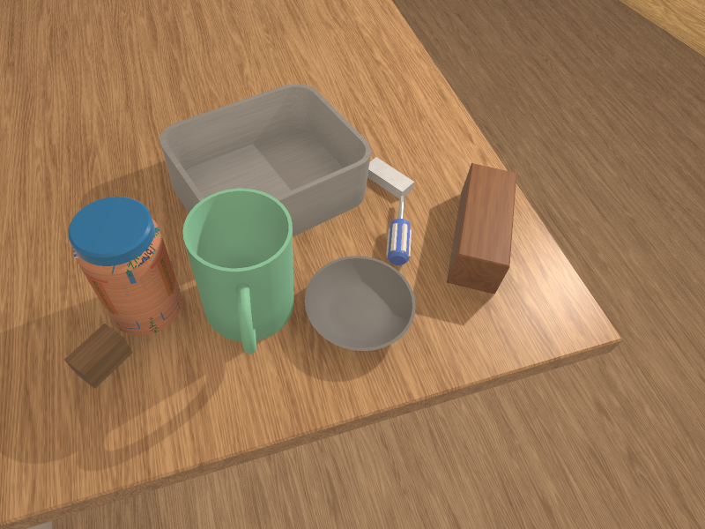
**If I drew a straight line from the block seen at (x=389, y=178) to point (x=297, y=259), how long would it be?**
Looks like 15.2 cm.

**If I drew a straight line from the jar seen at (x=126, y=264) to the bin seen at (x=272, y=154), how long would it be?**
Looks like 27.7 cm.

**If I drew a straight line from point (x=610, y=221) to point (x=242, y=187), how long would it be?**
Looks like 162.0 cm.

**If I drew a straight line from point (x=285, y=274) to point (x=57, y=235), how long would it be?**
Looks like 27.0 cm.

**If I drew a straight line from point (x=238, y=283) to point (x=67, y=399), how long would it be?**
Looks like 18.5 cm.

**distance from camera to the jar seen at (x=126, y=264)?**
40.3 cm, roughly.

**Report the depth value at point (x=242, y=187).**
It's roughly 60.0 cm from the lens.

